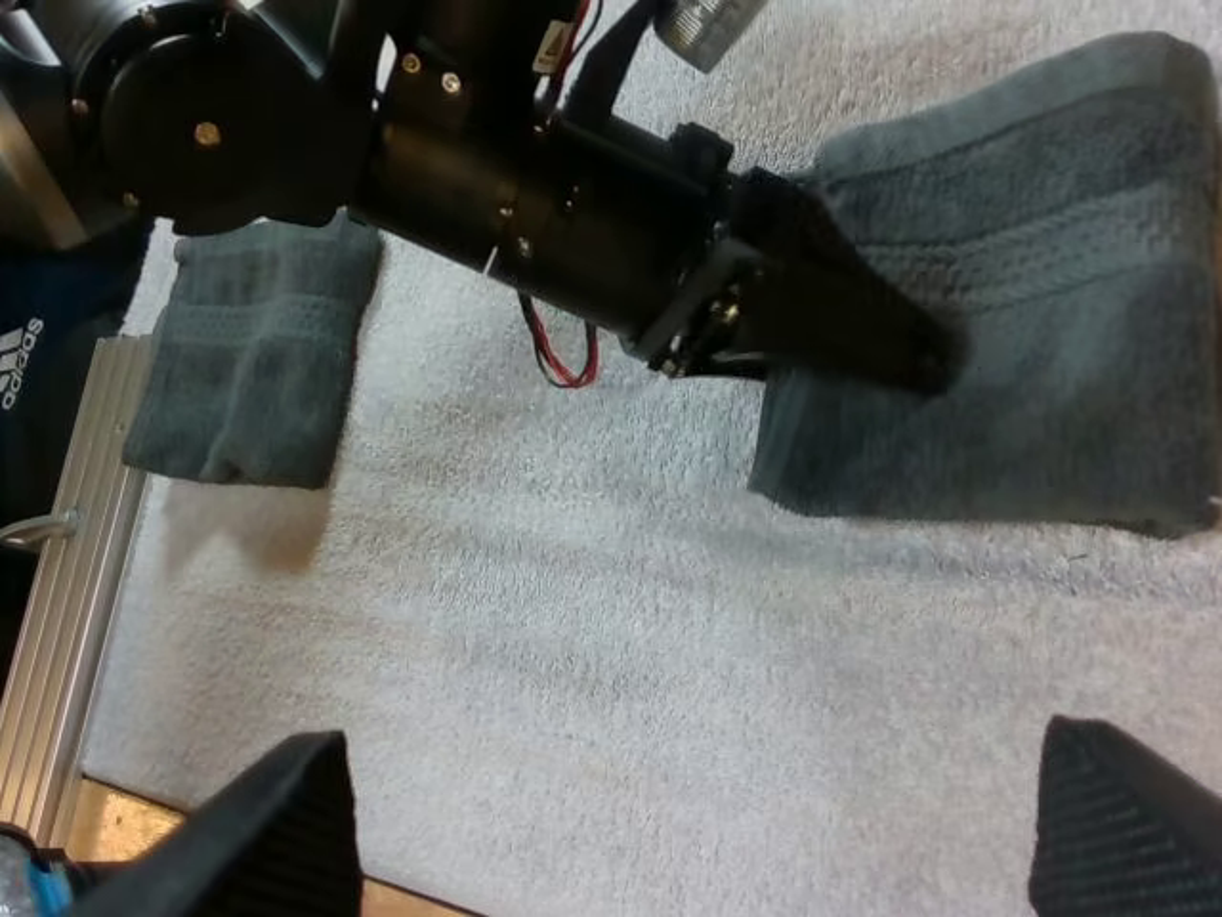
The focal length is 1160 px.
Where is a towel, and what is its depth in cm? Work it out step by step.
Location: (1037, 209)
Endpoints: (984, 519), (1010, 76)
Span in the image = sqrt((1010 - 984)^2 + (519 - 76)^2) = 444 px
Real span: about 15.7 cm
Depth = focal length * real span / span in the image = 1160 * 15.7 / 444 = 41.0 cm
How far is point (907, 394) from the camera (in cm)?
39.5
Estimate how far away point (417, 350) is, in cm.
57.5
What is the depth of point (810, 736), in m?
0.41
